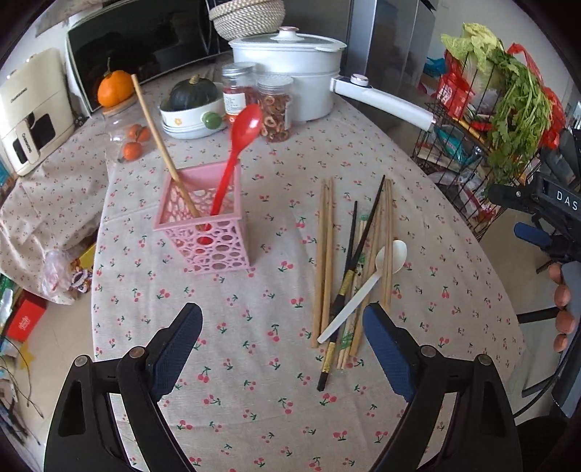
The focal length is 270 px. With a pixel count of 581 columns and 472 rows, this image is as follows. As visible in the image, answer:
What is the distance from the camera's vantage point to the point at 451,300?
0.227 meters

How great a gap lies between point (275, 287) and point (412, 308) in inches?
6.58

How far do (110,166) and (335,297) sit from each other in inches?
22.04

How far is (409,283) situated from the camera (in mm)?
246

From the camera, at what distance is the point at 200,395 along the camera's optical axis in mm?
180

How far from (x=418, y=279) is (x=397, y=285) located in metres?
0.036

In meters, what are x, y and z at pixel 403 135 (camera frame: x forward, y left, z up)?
(0.985, -0.658, 0.601)

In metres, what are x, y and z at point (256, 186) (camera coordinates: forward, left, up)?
(0.325, 0.040, 0.088)

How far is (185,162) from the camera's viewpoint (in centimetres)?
35.4

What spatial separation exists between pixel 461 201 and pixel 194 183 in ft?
1.868

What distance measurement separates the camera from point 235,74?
0.879 ft

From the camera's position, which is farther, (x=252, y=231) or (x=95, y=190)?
(x=95, y=190)

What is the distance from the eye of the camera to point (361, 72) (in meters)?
0.468

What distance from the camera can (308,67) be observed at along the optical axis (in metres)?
0.298

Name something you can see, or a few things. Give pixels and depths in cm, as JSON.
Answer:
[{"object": "cherry-print tablecloth", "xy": [254, 363], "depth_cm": 20.2}, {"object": "red spoon", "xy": [236, 153], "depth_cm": 19.9}, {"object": "white spoon", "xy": [367, 287], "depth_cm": 22.7}, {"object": "pink holder", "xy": [205, 222], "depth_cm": 16.8}]

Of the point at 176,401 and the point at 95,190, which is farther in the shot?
the point at 95,190

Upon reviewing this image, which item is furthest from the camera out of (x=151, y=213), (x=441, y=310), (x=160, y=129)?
(x=160, y=129)

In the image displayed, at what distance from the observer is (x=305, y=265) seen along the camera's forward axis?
0.855ft
